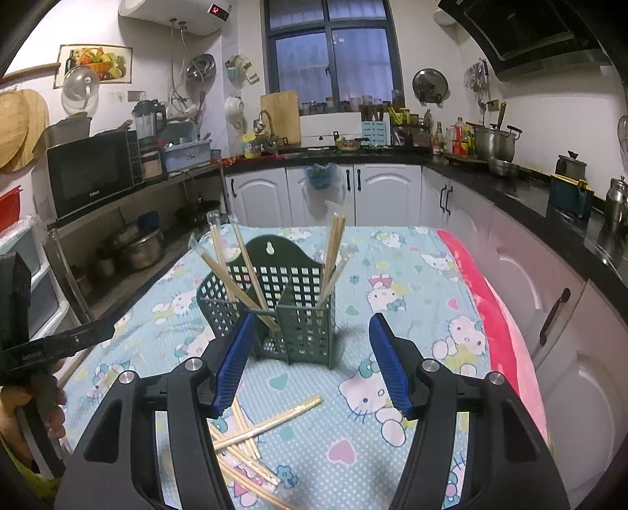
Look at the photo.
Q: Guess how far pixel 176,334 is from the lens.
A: 36.9 centimeters.
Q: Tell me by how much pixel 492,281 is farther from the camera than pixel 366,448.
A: 32.7 centimeters.
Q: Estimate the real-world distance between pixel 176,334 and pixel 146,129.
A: 105.2 centimeters.
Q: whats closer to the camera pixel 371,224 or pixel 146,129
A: Pixel 146,129.
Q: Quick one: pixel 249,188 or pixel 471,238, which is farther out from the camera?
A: Pixel 249,188.
